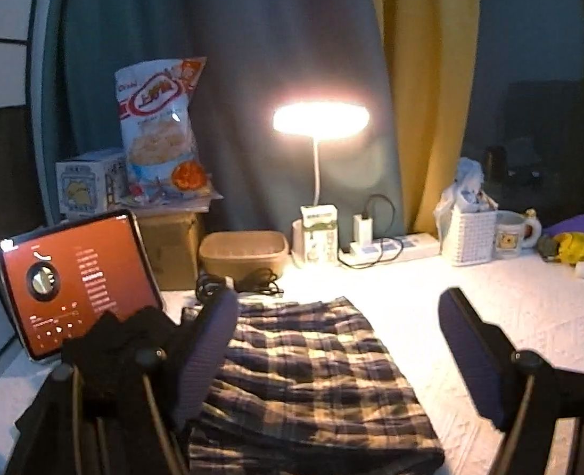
* **lens-to-tablet located at x=72, y=280 distance (mm):** 407
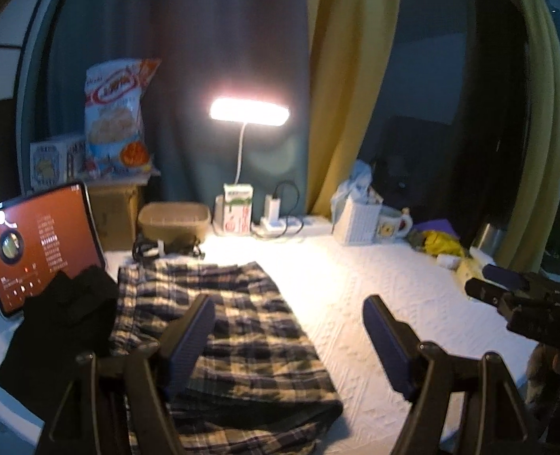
* **lens-to-white textured table located at x=347, y=291 distance (mm):** 445
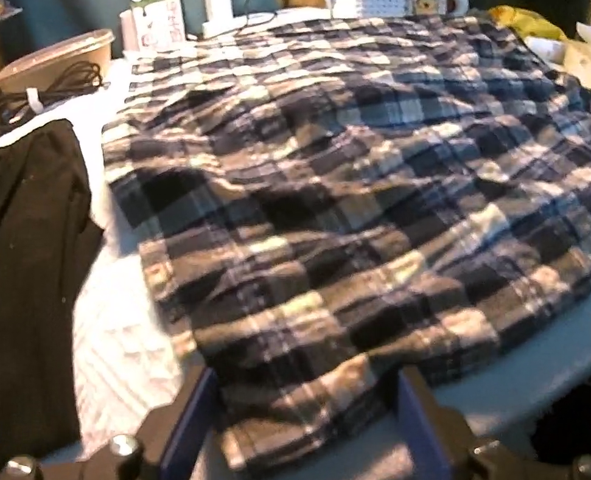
* **lens-to-white-covered table located at x=122, y=351 distance (mm):** 131
